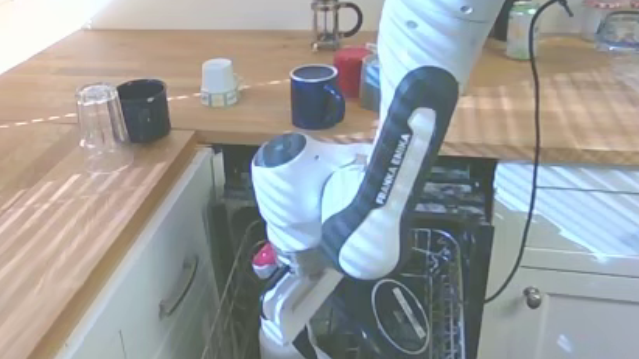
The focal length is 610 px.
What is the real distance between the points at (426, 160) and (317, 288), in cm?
30.5
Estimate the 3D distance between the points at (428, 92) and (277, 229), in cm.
28.6
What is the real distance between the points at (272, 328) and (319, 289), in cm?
8.6
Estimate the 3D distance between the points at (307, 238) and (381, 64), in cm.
26.2
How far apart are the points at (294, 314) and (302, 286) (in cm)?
3.7
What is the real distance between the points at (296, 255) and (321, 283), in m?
0.09
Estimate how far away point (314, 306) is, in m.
0.83
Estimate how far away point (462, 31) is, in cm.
57.9
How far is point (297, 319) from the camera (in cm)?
80.7
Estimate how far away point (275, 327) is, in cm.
79.0
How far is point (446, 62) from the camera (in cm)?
58.7
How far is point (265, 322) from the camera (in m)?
0.80
